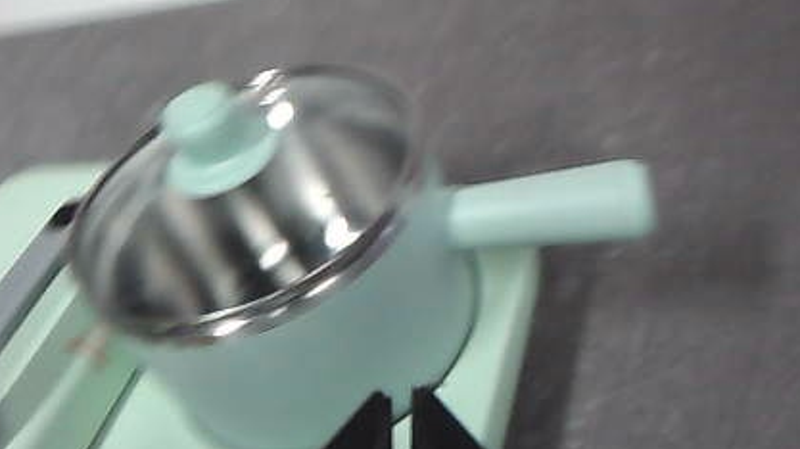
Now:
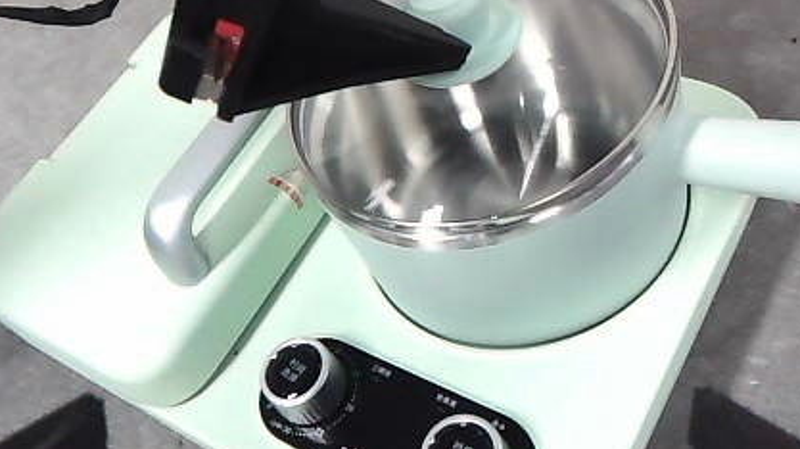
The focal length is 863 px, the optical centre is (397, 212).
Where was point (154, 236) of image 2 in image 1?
out of view
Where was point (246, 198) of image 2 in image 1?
[45, 367]
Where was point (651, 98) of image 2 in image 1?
[403, 169]
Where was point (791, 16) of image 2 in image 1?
[541, 138]
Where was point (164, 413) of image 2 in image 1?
out of view
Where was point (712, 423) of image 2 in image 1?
on the gripper
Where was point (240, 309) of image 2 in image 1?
out of view
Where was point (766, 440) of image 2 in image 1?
on the gripper
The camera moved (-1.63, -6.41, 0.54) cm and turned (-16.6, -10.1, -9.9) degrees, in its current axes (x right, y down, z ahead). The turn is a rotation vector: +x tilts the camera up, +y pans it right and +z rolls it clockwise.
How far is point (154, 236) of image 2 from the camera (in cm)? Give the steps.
In image 1: out of view, so can't triangulate
Depth by eye ~ 38.3 cm
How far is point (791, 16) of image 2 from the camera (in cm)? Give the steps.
In image 1: (541, 138)
Lens distortion: small
Corrected for the turn = (541, 138) rotated by (16.6, 10.1, 9.9) degrees = (755, -94)
Shift in y = -94 - 16 = -110 px
Pixels from centre = -94 - 212 = -306 px
Depth = (focal length * move down - pixels from centre * move ahead) / shift = (863 * (-6.41) - (-306) * 0.54) / (-110) = (-5531.83 - (-165.24)) / (-110) = -5366.59 / (-110) = 48.8 cm
